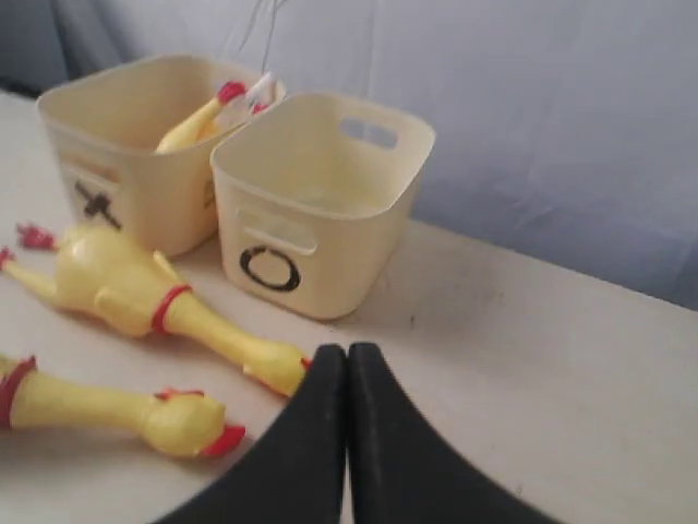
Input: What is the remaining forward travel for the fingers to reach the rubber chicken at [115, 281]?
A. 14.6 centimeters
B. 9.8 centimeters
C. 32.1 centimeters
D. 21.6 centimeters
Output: C
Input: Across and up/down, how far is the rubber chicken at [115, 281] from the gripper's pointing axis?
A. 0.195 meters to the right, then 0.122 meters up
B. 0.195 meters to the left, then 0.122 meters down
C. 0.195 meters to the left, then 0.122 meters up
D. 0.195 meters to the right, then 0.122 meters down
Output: B
